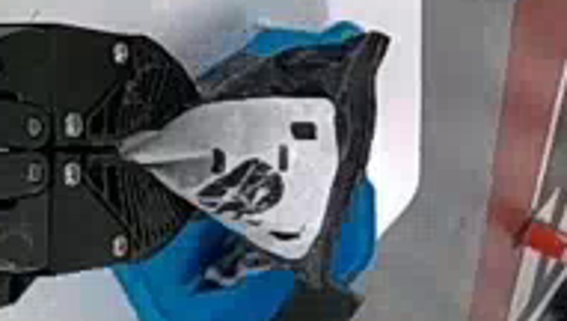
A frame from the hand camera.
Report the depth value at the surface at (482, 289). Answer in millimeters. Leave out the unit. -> 4669
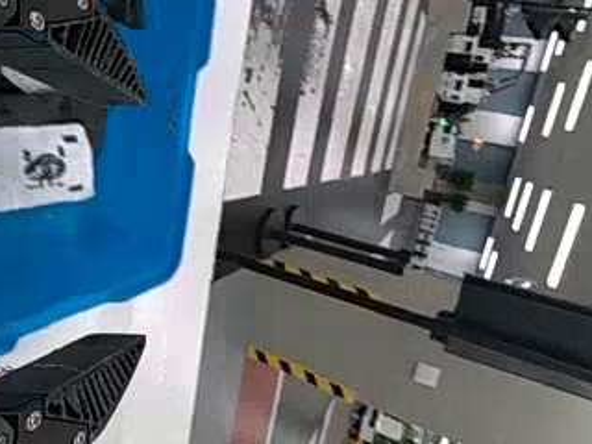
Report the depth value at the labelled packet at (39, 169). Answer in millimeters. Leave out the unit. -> 255
